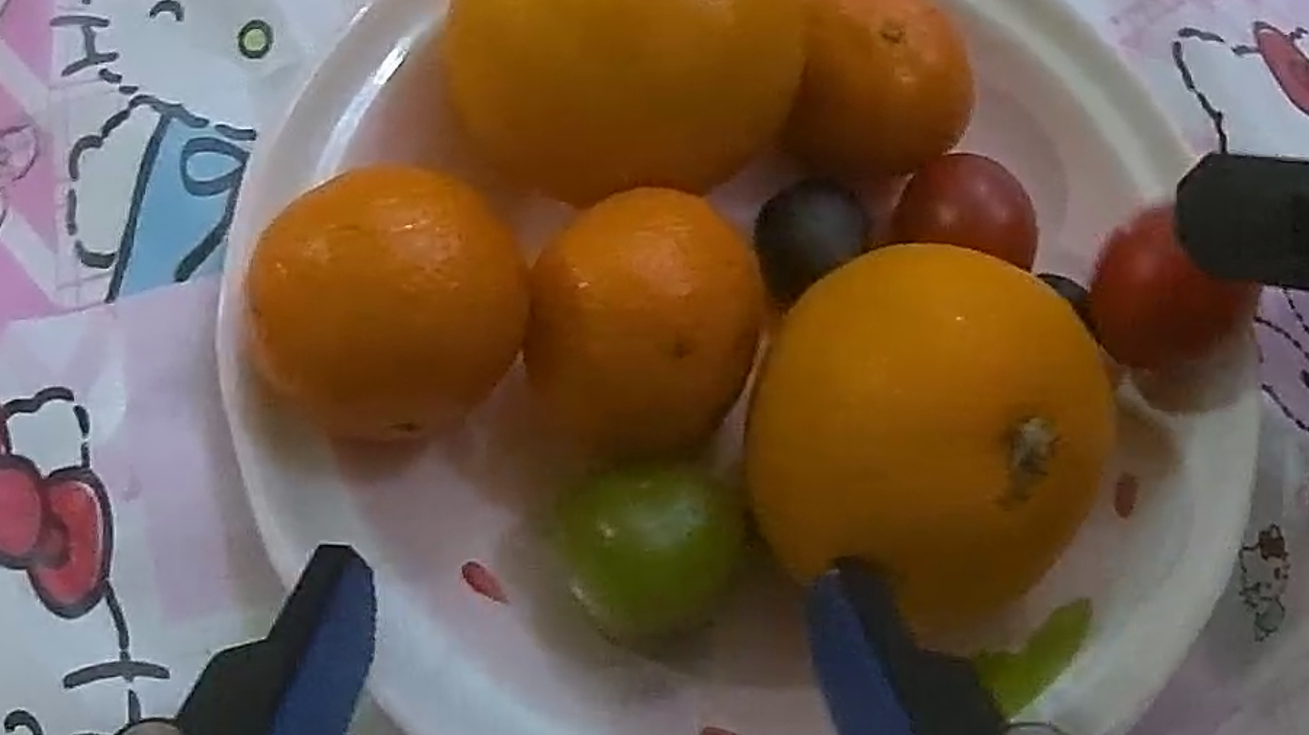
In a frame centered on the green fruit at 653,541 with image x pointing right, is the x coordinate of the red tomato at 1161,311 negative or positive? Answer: Positive
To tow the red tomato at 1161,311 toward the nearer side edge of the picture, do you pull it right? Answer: Yes
